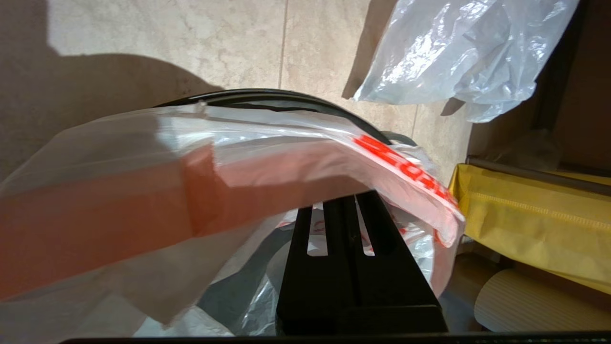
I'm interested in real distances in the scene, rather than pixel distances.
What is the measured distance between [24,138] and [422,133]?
1.976ft

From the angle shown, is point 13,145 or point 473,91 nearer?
point 13,145

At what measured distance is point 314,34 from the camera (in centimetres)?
43.2

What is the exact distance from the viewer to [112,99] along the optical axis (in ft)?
1.053

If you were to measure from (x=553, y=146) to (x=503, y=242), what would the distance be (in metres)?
0.333

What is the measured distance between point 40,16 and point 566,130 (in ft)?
3.568

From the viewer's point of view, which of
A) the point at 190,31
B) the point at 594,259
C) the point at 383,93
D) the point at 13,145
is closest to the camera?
the point at 13,145

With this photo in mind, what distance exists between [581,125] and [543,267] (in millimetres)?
444

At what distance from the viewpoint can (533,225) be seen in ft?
1.932

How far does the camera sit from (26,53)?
0.908ft

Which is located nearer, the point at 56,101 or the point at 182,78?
the point at 56,101

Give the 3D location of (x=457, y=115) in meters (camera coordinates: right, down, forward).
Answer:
(0.327, -0.134, 0.669)

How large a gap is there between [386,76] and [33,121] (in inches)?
16.77

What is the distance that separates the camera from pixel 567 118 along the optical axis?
0.825 m

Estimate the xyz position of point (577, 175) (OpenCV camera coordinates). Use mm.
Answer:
(540, -4, 611)

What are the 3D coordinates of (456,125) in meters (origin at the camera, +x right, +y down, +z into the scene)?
(0.328, -0.114, 0.676)

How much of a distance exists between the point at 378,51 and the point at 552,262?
52.2 cm

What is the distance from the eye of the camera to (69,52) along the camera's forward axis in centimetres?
29.3

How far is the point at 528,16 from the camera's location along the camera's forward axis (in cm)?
47.4

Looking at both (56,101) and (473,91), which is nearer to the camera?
(56,101)

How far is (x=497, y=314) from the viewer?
0.687m

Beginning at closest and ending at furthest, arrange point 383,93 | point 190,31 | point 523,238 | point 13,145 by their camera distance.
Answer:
point 13,145 → point 190,31 → point 383,93 → point 523,238

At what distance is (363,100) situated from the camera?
1.686ft
